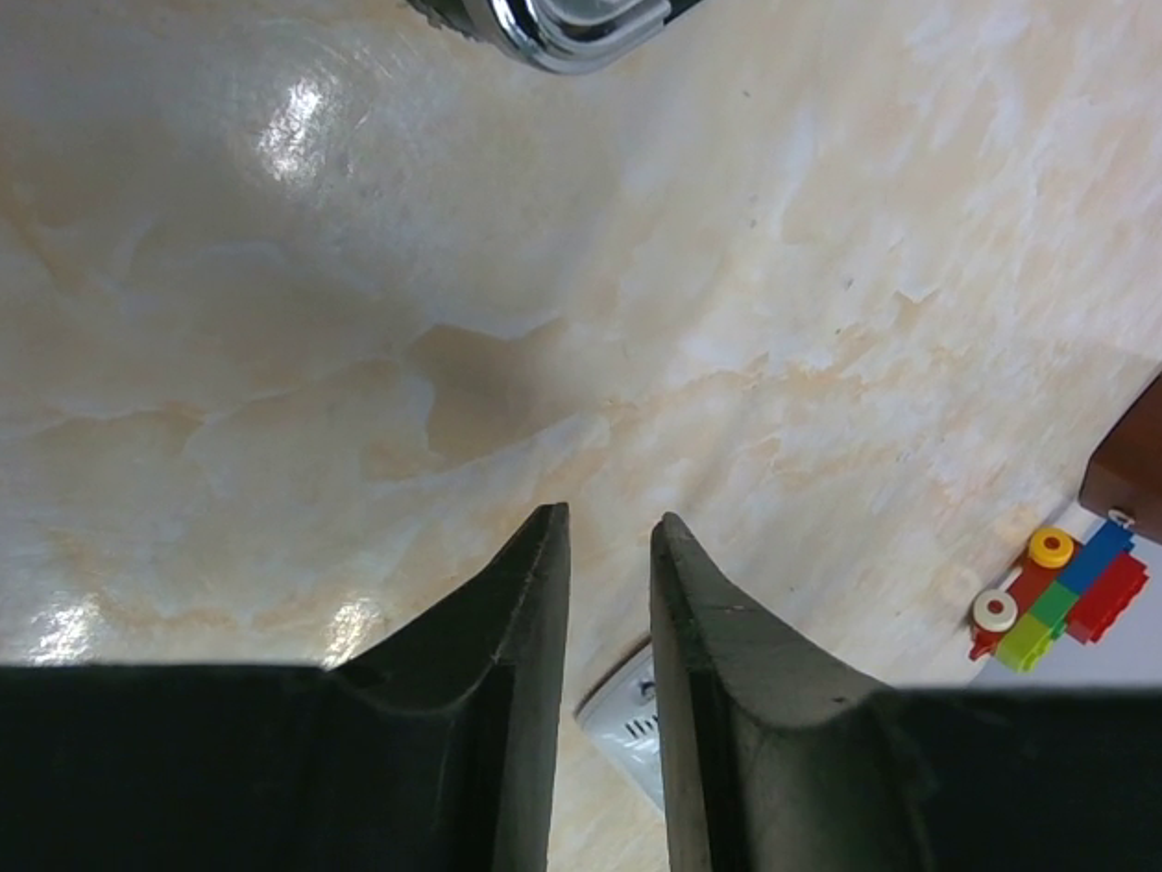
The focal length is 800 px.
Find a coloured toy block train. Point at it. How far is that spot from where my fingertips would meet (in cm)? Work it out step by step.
Where the fingertips would meet: at (604, 532), depth ≈ 14.9 cm
Coloured toy block train: at (1072, 584), depth ≈ 55.9 cm
Forward = object depth - fingertip depth = 55.9 - 14.9 = 41.0 cm
Right of the fingertips ≈ 33.0 cm
Down from the fingertips ≈ 9.1 cm
Straight-line distance = sqrt(forward^2 + right^2 + down^2) = sqrt(41.0^2 + 33.0^2 + 9.1^2) = 53.4 cm
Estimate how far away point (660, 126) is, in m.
0.135
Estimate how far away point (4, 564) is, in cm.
10.2
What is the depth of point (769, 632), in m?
0.090
